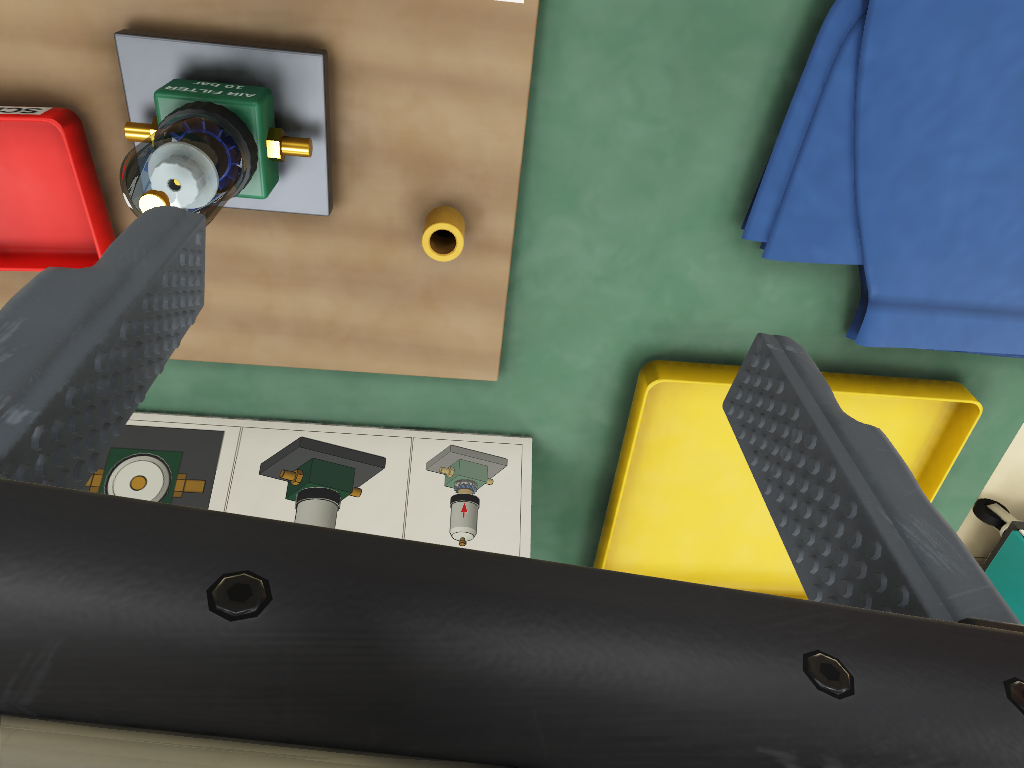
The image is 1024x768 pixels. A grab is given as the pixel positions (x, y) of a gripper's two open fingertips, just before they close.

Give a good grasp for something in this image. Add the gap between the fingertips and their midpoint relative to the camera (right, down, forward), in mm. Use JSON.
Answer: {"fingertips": [[409, 223], [477, 232]], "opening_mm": 51, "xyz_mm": [-51, -116, 552]}

